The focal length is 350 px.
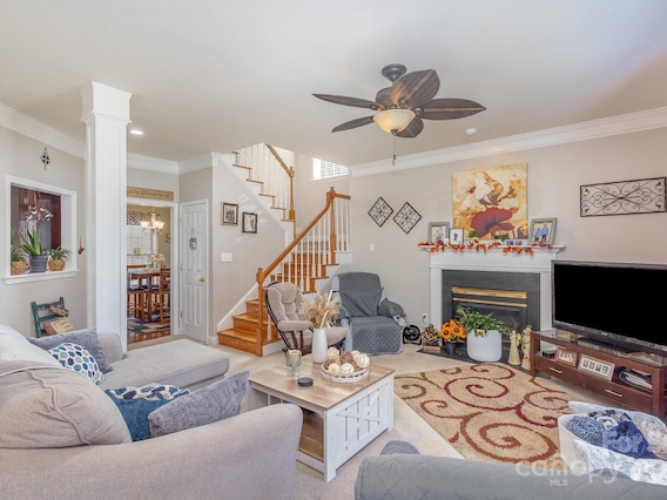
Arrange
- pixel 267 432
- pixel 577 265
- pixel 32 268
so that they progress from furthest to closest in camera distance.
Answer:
pixel 32 268, pixel 577 265, pixel 267 432

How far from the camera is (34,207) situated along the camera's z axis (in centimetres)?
409

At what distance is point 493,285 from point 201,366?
3361 mm

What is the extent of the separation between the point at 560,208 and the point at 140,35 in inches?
164

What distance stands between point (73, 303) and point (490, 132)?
5.38m

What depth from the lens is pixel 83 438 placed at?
106cm

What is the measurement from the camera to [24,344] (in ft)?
6.43

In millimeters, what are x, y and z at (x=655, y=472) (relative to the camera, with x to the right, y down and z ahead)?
(1372, 946, 1413)

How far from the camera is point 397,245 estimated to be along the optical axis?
201 inches

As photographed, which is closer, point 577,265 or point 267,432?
point 267,432

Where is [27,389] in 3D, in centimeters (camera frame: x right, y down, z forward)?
(-93, 42, 109)

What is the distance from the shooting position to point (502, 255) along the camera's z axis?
4.10m

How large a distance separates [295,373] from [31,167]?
3.61 m

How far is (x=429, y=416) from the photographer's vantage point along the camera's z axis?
2.65 meters

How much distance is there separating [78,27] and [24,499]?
2.44 meters

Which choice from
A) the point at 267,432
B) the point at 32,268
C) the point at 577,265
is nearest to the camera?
the point at 267,432

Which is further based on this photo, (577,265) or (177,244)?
(177,244)

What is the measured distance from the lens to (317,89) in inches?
113

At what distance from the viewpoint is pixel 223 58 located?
2.44 meters

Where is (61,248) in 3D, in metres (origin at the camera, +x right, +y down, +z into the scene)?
(-3.26, -0.02, 4.30)

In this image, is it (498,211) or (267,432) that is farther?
(498,211)

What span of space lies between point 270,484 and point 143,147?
4.51m

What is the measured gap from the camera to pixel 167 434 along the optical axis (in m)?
1.23
